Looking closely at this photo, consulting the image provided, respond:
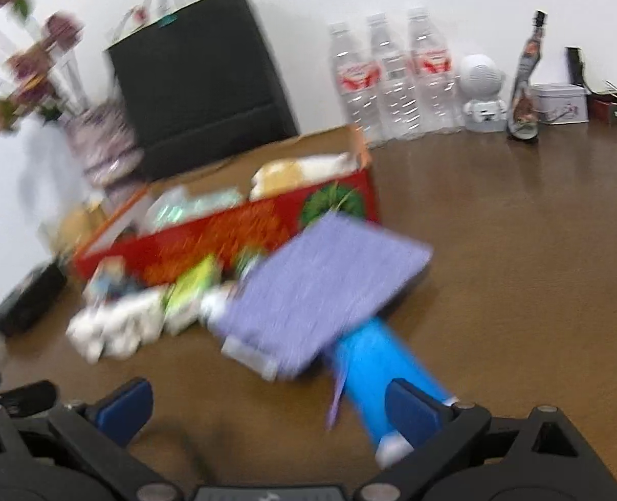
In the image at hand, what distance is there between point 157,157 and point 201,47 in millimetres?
204

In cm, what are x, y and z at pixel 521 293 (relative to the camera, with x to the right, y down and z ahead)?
(14.9, 2.6, 23.4)

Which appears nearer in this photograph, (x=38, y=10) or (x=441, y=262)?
(x=441, y=262)

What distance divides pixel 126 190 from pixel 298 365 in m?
0.594

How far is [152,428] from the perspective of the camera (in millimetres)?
216

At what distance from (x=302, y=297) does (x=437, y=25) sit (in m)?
0.573

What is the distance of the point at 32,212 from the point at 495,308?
102.3 centimetres

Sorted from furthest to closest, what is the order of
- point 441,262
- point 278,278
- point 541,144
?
point 541,144 → point 441,262 → point 278,278

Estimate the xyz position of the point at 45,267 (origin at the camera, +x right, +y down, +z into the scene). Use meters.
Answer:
(-0.400, 0.016, 0.483)

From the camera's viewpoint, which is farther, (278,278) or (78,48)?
(78,48)

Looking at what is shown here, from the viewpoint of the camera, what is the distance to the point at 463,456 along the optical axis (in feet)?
0.224

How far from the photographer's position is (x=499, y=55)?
559mm

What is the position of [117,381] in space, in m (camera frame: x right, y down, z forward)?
(-0.154, 0.105, 0.269)

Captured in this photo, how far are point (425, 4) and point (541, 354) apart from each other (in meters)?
0.599

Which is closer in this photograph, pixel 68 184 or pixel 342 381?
pixel 342 381

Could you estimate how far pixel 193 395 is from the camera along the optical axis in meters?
0.236

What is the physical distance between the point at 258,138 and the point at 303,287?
395 mm

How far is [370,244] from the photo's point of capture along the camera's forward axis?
0.276m

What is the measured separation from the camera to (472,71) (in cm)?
53.7

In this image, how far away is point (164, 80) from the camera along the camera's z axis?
1.763 feet

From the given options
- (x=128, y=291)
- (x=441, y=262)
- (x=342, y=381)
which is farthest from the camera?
(x=128, y=291)

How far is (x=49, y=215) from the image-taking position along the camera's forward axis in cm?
80.2

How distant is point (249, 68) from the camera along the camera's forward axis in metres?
0.522
